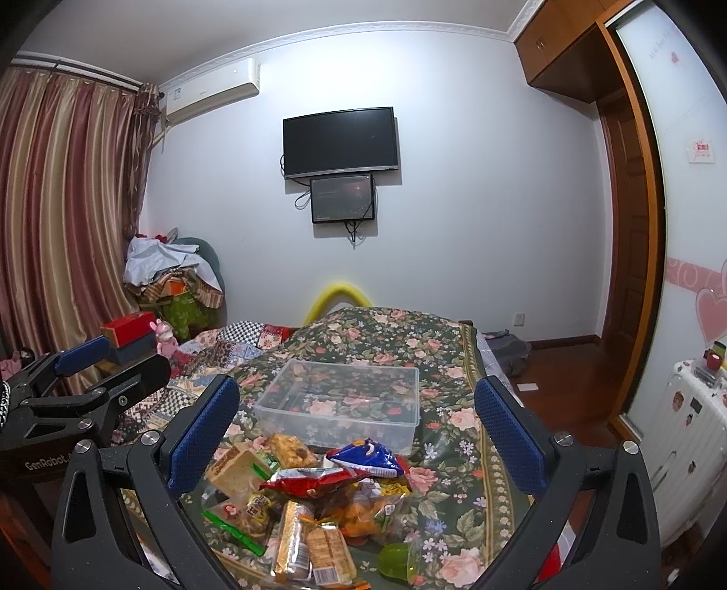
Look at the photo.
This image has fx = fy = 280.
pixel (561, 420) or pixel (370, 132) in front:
pixel (561, 420)
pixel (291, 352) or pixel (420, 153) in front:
pixel (291, 352)
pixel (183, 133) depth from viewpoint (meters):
1.65
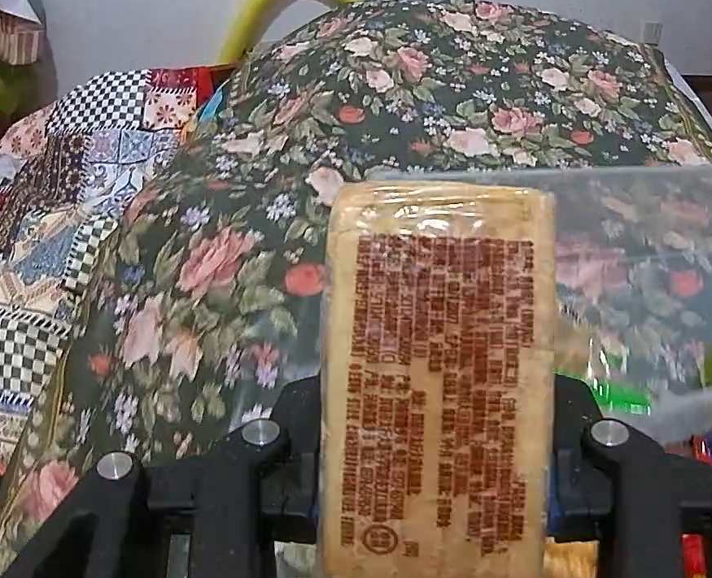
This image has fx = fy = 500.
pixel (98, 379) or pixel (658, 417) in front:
pixel (658, 417)
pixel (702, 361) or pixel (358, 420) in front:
pixel (358, 420)
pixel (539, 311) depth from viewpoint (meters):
0.07
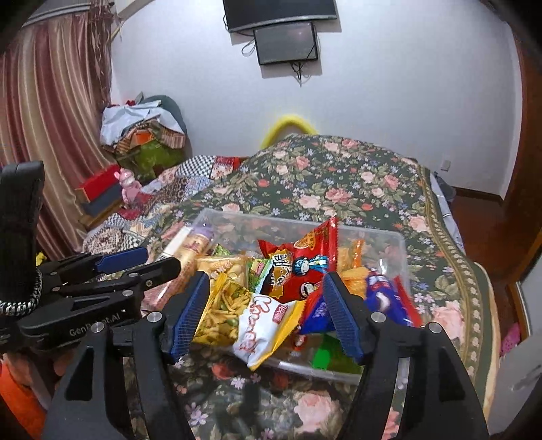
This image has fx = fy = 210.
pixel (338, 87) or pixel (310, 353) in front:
pixel (310, 353)
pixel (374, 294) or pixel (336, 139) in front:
pixel (374, 294)
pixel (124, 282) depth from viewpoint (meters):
0.11
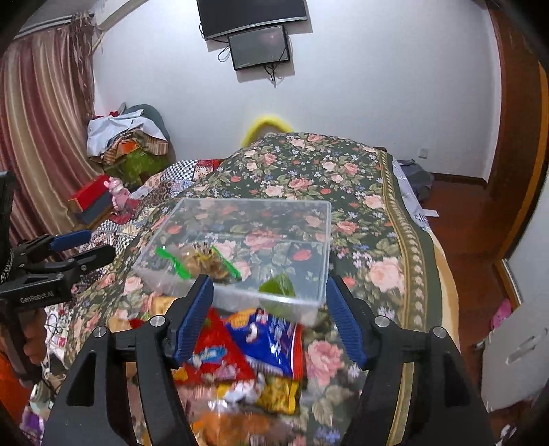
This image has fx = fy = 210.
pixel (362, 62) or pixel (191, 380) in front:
pixel (191, 380)
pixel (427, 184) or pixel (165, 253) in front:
pixel (165, 253)
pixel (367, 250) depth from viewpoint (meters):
0.30
